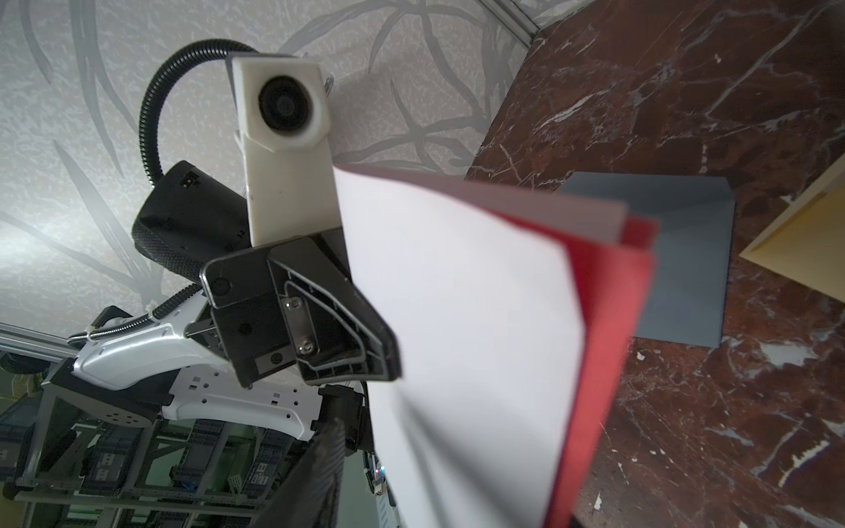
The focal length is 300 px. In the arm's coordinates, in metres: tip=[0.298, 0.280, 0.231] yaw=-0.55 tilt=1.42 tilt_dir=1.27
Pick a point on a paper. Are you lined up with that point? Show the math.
Paper: pixel (691, 202)
Where the gripper would land, going straight down: (730, 518)
Error right in the image ≈ 0.097 m (measured in the arm's xy plane; from this camera angle, the point appears left of the landing spot)
Error up in the image ≈ 0.180 m
Image right, in the arm's axes = (cos(yaw), sin(yaw)) = (cos(-0.55), sin(-0.55)) = (0.853, -0.523)
Image up, in the arm's axes = (-sin(yaw), cos(yaw)) = (0.523, 0.853)
Move = error right * image right + error up * image up = 0.097 * (0.853, -0.523) + 0.180 * (0.523, 0.853) = (0.177, 0.103) m
New position = tip + move = (0.298, 0.280) + (0.177, 0.103) = (0.475, 0.383) m
Length of the move = sqrt(0.177^2 + 0.103^2) = 0.205 m
Lined up (within 0.02 m)? 0.205 >= 0.02, so no
